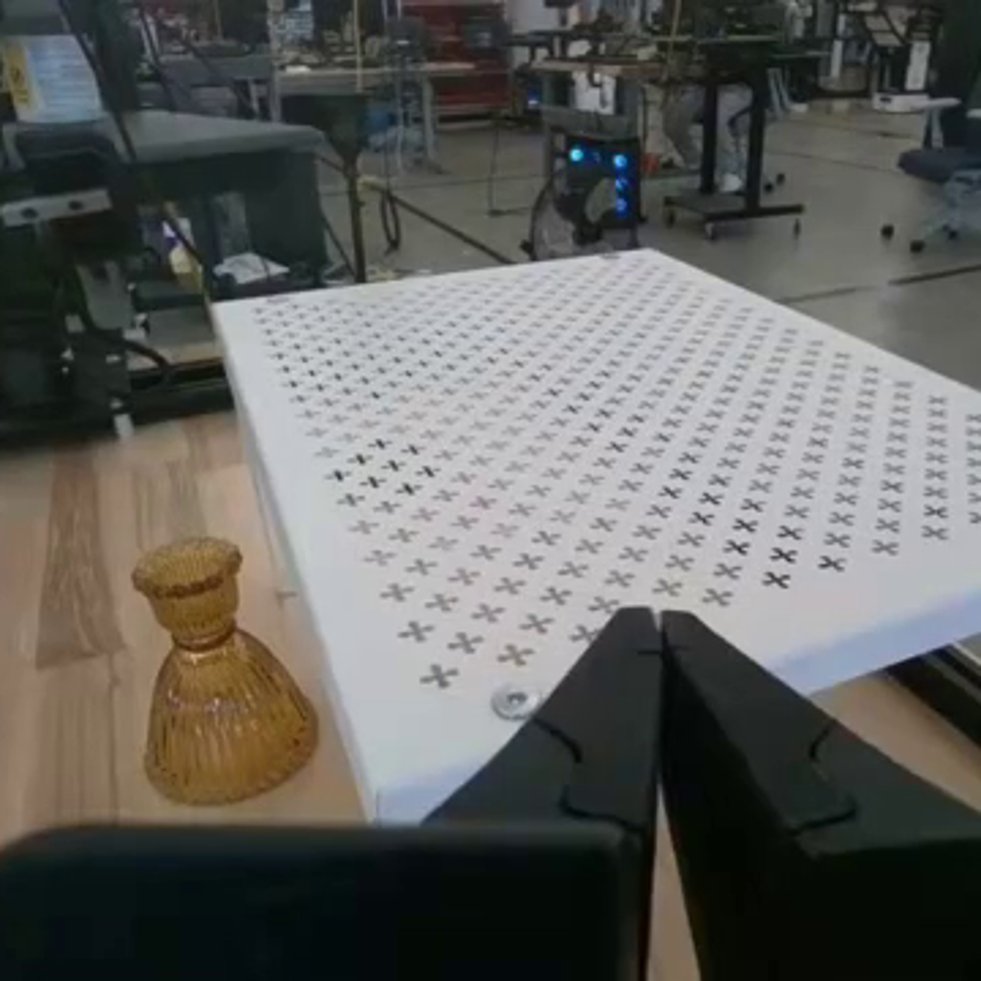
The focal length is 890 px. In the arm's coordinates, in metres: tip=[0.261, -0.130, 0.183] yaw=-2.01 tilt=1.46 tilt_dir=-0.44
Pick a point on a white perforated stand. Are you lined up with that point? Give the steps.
White perforated stand: at (562, 440)
Where the gripper would land if lowered vertically: (648, 883)
Gap right in the image ≈ -0.014 m
Gap up in the image ≈ 0.152 m
Image right, in the arm's axes = (cos(yaw), sin(yaw)) = (cos(-2.01), sin(-2.01)) = (-0.425, -0.905)
Image up, in the arm's axes = (-sin(yaw), cos(yaw)) = (0.905, -0.425)
Move = gap right × image right + gap up × image up = -0.014 × (-0.425, -0.905) + 0.152 × (0.905, -0.425) = (0.144, -0.052) m
Goal = tip + move = (0.261, -0.130) + (0.144, -0.052) = (0.405, -0.182) m
Distance to move = √(0.144² + (-0.052)²) = 0.153 m
Lined up (within 0.02 m)? 0.153 ≥ 0.02, so no
